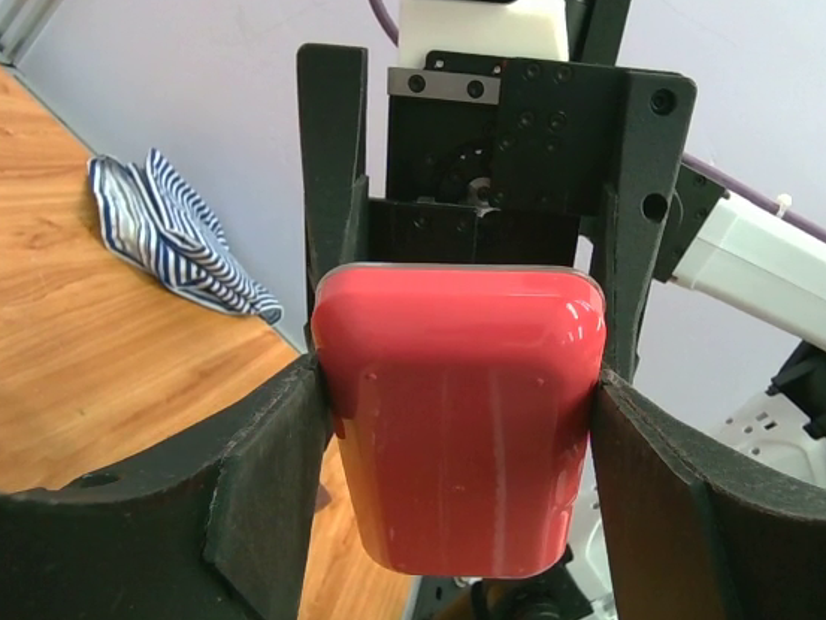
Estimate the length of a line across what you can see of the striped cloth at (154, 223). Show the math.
True span ≈ 22.4 cm
Endpoints: (98, 157), (233, 315)
Span in the image = √((233 - 98)² + (315 - 157)²) = 208 px
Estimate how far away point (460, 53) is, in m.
0.193
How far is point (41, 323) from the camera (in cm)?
40.9
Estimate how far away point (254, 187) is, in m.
0.710
